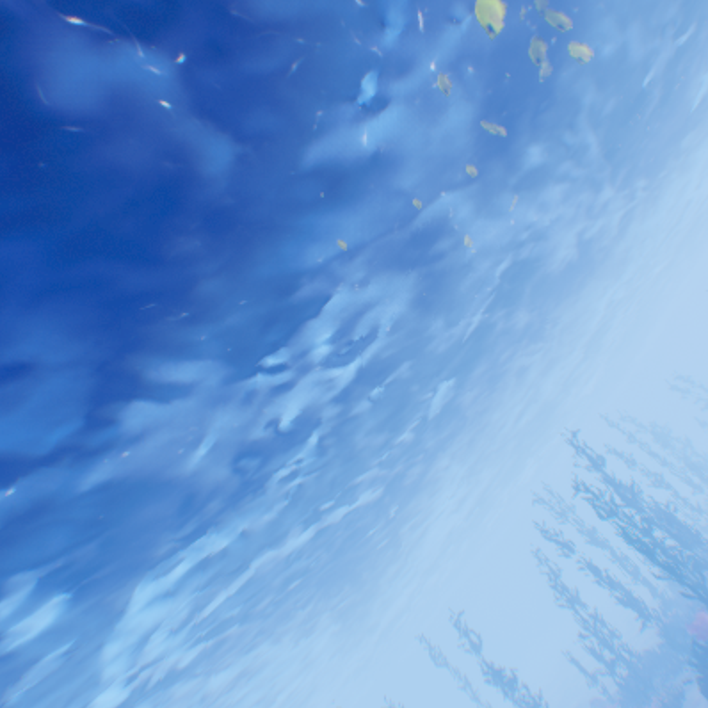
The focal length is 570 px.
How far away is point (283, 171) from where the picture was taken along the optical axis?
30.0 ft

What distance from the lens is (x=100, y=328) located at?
883cm

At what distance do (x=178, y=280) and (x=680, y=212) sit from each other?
35.1 metres

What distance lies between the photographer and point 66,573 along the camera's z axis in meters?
12.6

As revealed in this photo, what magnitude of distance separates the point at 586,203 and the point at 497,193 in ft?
24.6

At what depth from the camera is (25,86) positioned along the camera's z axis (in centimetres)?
603

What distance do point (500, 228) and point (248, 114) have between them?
1026 centimetres

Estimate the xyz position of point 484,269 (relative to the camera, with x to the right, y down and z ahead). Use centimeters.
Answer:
(419, -272, 1753)

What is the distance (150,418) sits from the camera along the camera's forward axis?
11.1m

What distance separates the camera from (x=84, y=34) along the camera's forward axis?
603 centimetres

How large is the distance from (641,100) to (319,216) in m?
13.8

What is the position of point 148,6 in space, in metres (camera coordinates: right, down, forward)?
(-2.23, -3.84, 6.22)

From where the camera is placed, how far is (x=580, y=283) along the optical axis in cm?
2728

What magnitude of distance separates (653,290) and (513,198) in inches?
1496

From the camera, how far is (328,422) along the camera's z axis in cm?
1671

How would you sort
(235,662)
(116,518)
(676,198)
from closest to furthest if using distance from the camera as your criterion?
(116,518), (235,662), (676,198)

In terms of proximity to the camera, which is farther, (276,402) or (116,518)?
(276,402)

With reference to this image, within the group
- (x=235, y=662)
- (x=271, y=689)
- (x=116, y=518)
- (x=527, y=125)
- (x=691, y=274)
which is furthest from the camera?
(x=691, y=274)

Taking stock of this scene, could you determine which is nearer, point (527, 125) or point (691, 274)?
point (527, 125)

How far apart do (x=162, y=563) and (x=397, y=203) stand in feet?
34.8

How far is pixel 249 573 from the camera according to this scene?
20225mm

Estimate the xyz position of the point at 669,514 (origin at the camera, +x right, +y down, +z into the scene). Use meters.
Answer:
(12.69, 6.38, 22.18)
